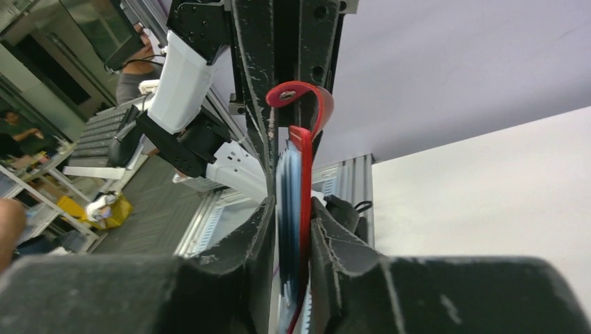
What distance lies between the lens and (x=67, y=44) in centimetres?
412.3

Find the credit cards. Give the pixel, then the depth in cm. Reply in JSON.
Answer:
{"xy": [286, 188], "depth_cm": 11.8}

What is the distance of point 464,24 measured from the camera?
55.0 centimetres

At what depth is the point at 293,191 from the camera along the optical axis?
0.12 m

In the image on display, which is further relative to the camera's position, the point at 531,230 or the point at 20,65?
the point at 20,65

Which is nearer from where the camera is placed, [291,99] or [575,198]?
[291,99]

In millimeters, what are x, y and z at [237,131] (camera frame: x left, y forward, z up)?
(143, 762, 92)

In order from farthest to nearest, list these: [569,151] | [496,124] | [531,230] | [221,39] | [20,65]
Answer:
[20,65] → [496,124] → [569,151] → [531,230] → [221,39]

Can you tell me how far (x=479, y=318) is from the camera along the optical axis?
0.03 meters

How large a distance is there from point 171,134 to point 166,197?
288.0cm

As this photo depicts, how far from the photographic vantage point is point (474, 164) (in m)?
0.60

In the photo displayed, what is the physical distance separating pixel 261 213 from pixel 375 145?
68.5cm

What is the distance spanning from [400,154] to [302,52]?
64.7 centimetres

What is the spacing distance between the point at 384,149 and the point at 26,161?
477.2cm

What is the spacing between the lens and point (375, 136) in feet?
2.44

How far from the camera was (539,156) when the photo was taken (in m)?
0.54

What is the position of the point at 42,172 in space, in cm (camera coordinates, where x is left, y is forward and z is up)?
(304.7, 361.0, -4.9)

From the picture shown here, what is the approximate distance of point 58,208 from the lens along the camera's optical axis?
9.973 feet
